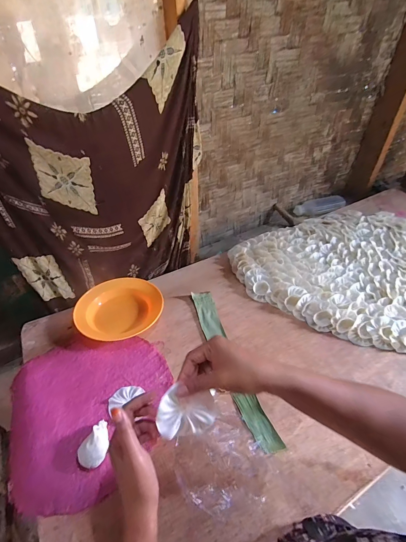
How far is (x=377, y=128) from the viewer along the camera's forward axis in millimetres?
1166

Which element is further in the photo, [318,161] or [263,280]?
[318,161]

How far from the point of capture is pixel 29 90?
1.905ft

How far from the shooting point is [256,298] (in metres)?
0.806

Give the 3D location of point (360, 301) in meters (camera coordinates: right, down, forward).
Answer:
(0.388, 0.076, 0.741)

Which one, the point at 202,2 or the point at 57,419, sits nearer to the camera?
the point at 57,419

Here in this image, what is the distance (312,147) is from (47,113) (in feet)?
3.113

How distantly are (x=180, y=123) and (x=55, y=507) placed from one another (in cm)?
76.8

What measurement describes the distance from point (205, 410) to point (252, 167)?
2.891 feet

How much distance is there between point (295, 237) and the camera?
968 millimetres

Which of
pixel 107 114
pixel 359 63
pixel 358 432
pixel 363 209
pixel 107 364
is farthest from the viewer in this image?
pixel 363 209

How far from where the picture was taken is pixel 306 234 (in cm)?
98.3

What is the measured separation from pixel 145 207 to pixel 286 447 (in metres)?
0.604

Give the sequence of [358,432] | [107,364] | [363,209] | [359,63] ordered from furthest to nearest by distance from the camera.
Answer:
[363,209], [359,63], [107,364], [358,432]

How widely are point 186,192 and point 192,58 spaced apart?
0.963 ft

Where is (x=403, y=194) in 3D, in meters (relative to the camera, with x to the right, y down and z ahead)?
(0.769, -0.294, 1.162)

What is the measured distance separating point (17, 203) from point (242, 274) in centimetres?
58.6

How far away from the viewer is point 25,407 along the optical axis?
0.568 m

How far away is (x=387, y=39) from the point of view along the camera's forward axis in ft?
3.222

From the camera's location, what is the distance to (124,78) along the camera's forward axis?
2.149 ft

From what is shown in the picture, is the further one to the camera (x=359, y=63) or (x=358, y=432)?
(x=359, y=63)

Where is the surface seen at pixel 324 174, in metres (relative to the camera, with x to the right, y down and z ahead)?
(0.510, -0.404, 1.255)

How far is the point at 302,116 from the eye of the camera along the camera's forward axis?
3.401 feet
